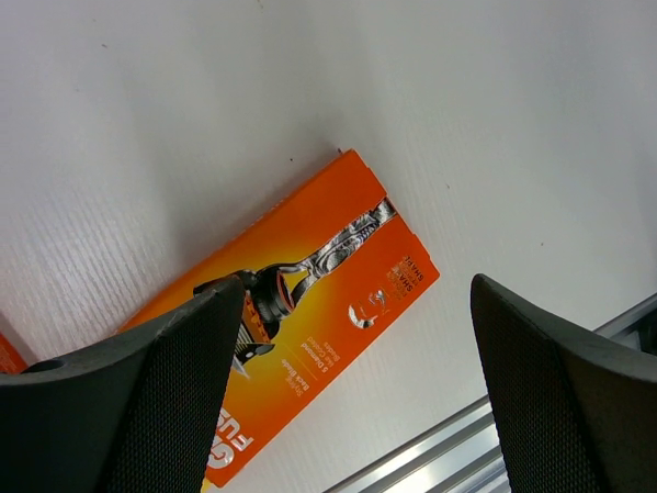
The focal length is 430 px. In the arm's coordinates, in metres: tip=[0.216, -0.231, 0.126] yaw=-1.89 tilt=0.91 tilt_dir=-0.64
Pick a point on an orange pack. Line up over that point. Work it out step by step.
Orange pack: at (332, 265)
Where the gripper would land: (291, 260)
Error right in the picture ≈ 0.025 m
Error up in the picture ≈ -0.004 m
Picture right, in the arm's axes = (cos(yaw), sin(yaw)) = (cos(-1.89), sin(-1.89)) = (-0.314, -0.949)
Picture up, in the arm's axes = (-sin(yaw), cos(yaw)) = (0.949, -0.314)
Move = error right × picture right + error up × picture up = 0.025 × (-0.314, -0.949) + (-0.004) × (0.949, -0.314) = (-0.012, -0.022) m
New position = tip + move = (0.216, -0.231) + (-0.012, -0.022) = (0.204, -0.253) m
Distance to move = √((-0.012)² + (-0.022)²) = 0.025 m
Lined up before the move (within 0.02 m)? 0.025 ≥ 0.02, so no
